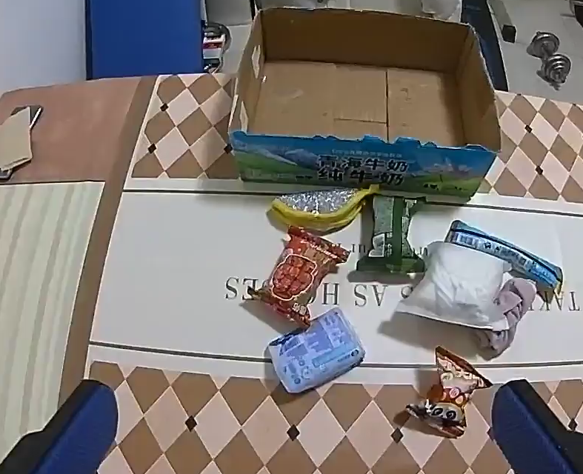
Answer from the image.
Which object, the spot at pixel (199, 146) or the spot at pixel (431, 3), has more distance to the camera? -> the spot at pixel (431, 3)
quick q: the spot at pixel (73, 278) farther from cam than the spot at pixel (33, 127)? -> no
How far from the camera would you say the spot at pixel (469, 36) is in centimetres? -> roughly 60.4 centimetres
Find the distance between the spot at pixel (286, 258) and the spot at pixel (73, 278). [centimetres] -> roughly 28.6 centimetres
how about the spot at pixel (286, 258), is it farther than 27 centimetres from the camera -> yes
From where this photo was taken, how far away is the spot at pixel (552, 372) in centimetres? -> roughly 48.4 centimetres
